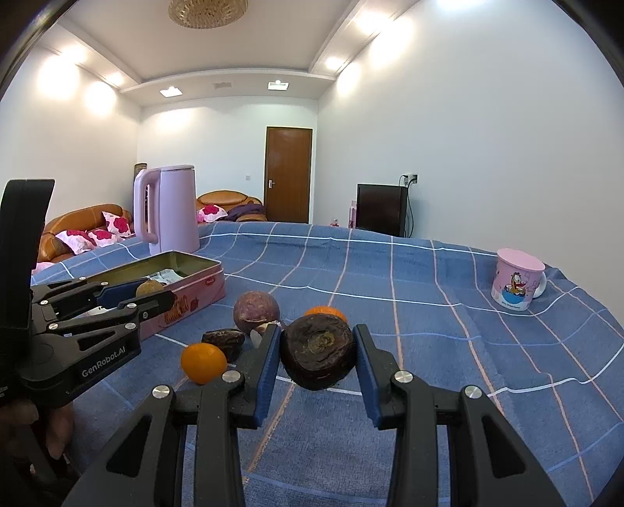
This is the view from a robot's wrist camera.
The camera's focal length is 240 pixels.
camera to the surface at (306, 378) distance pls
0.3 feet
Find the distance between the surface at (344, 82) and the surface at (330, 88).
2.2 feet
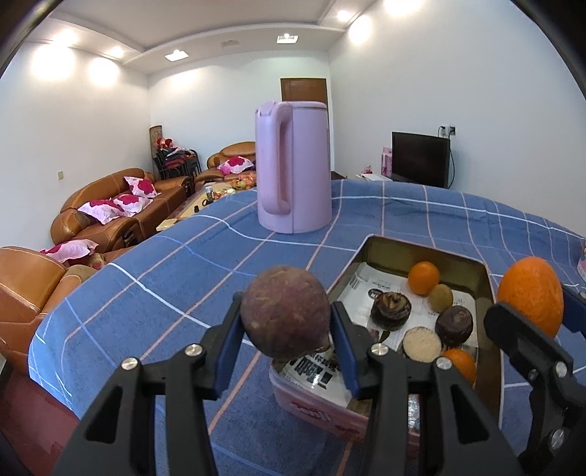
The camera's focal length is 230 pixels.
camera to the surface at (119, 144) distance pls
8.0 feet
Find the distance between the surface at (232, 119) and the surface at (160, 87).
5.7 feet
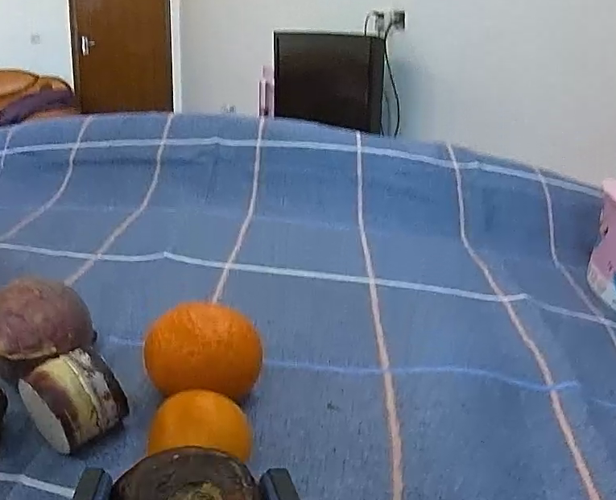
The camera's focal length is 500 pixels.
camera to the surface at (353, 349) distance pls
0.8 feet
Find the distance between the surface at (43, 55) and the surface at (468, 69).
11.8 feet
